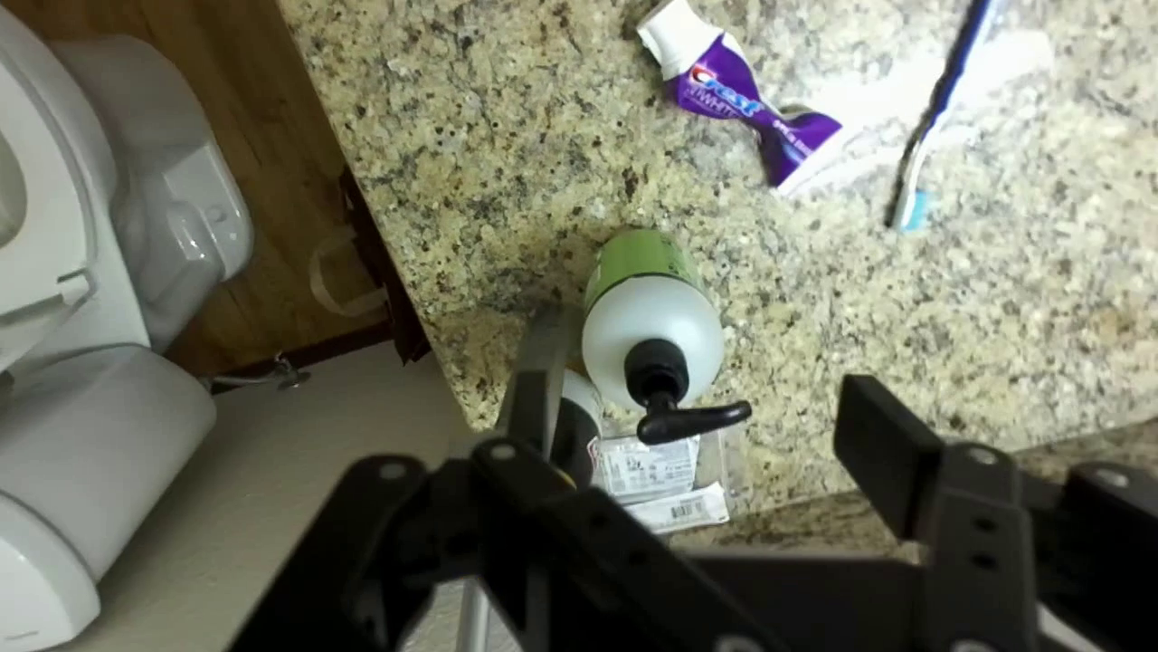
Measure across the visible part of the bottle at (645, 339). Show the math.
Actual span: about 6.5 cm
Opposite edges: (584, 361), (717, 314)
Apparent span = sqrt((717 - 584)^2 + (361 - 314)^2) = 141 px
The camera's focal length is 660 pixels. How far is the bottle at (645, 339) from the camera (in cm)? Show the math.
Distance = focal length * actual span / apparent span = 660 * 6.5 / 141 = 30.4 cm
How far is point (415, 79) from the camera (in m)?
0.379
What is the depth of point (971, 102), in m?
0.366
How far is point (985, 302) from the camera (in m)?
0.411
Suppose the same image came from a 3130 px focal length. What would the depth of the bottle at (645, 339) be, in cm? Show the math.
Distance = focal length * actual span / apparent span = 3130 * 6.5 / 141 = 144.3 cm
